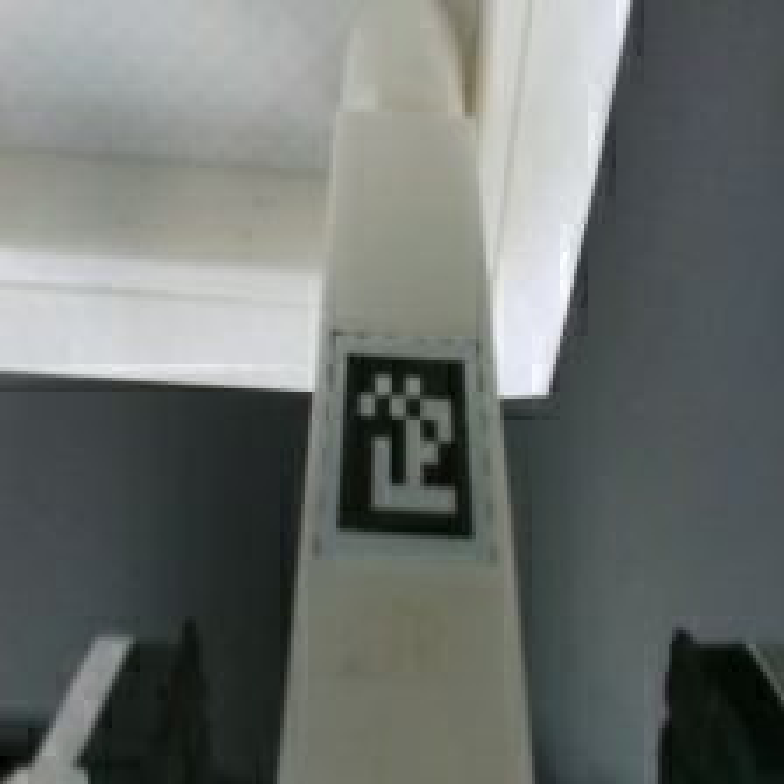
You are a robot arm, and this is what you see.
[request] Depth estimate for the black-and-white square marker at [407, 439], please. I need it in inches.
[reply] About 4 inches.
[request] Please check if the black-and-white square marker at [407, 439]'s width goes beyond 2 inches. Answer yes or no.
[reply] No.
